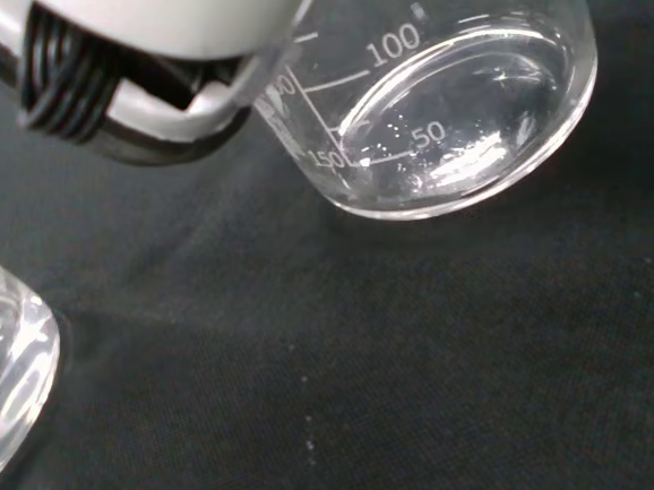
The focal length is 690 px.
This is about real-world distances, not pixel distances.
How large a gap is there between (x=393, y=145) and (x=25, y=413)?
0.308 feet

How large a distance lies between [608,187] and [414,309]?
38 millimetres

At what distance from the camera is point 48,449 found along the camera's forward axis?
13.9cm

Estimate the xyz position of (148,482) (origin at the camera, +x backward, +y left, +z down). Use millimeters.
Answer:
(-121, 31, 41)

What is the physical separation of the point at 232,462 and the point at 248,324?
2.9 cm

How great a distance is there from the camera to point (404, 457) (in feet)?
0.332

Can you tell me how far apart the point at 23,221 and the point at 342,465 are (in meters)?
0.152

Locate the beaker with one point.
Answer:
(449,103)

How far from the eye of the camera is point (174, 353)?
5.55 inches

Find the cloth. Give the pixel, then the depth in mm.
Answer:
(404,362), 112 mm

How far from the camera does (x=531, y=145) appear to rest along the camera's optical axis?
0.124m

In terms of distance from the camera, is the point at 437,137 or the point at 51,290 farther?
the point at 51,290

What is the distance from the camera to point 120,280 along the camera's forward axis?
168 mm

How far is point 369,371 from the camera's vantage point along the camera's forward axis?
0.376 ft

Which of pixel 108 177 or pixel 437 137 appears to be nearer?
pixel 437 137

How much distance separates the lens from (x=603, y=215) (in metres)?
0.113

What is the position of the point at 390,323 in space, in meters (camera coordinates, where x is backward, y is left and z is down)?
(-0.119, -0.011, 0.014)

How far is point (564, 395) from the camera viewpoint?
3.78 inches

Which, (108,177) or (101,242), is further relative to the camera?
(108,177)
